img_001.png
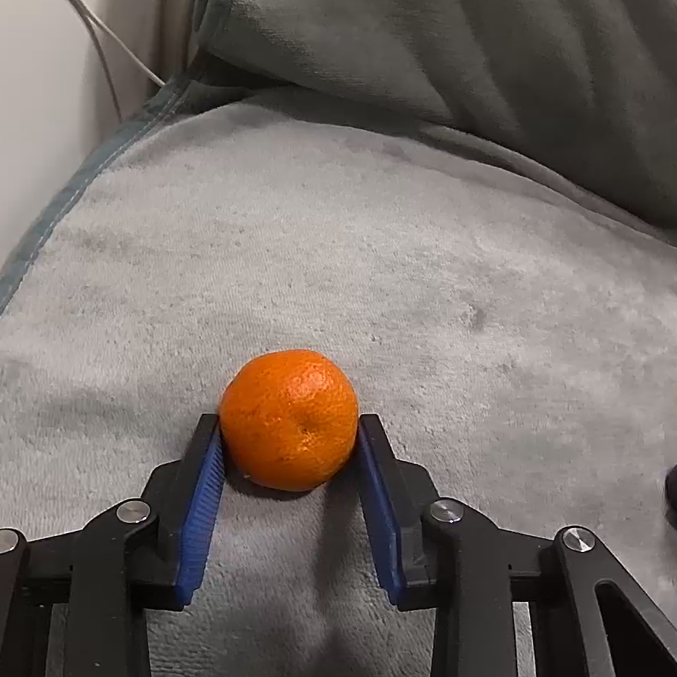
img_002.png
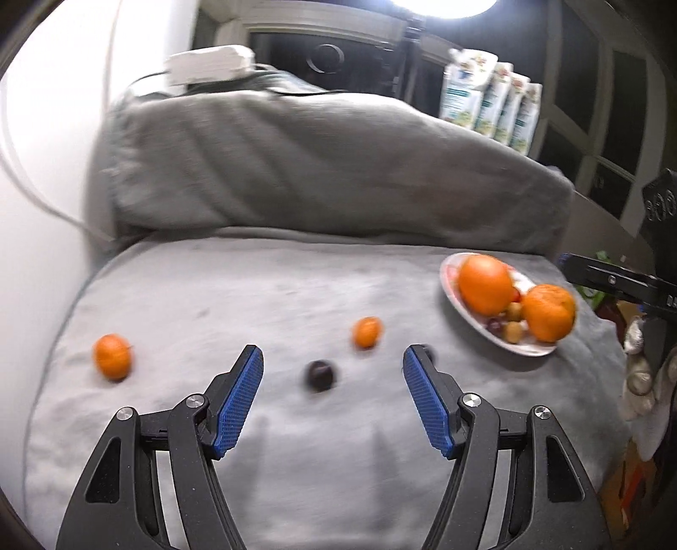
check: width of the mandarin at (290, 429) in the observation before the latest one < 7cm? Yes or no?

yes

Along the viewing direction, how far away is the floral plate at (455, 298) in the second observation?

about 24.7cm

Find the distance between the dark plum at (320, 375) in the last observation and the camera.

about 18.2cm

